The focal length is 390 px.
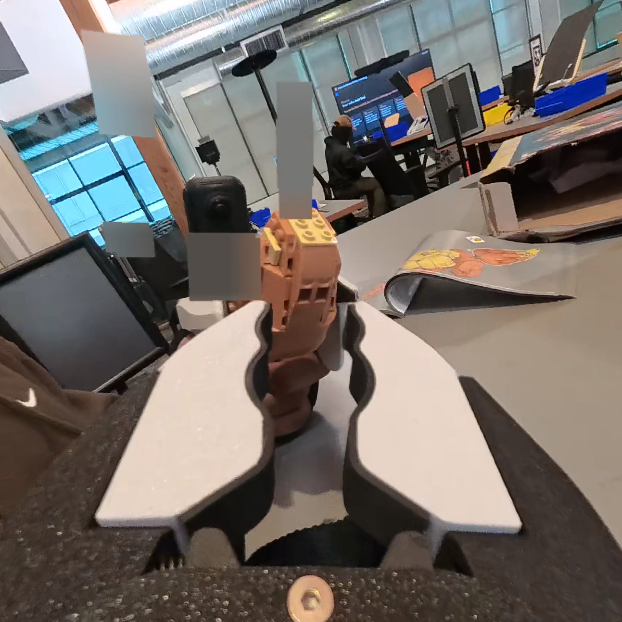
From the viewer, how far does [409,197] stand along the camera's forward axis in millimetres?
2494

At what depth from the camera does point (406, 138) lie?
3618 mm

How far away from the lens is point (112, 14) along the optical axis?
12.812 feet

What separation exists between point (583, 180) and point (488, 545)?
2.102ft

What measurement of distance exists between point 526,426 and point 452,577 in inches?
7.66

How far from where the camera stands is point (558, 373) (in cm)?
24.1

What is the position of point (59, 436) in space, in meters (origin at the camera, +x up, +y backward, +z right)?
(-0.086, -0.260, -0.171)

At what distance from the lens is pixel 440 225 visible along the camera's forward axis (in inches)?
26.12

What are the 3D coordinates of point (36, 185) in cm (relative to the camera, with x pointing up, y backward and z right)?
(118.1, -377.8, -261.9)

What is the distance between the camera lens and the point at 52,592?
0.168ft

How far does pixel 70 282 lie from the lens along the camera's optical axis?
2.666 ft

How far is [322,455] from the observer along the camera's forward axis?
0.841ft

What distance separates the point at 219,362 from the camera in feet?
0.317

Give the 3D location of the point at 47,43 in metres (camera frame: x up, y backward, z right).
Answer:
(2.422, -3.679, -2.398)
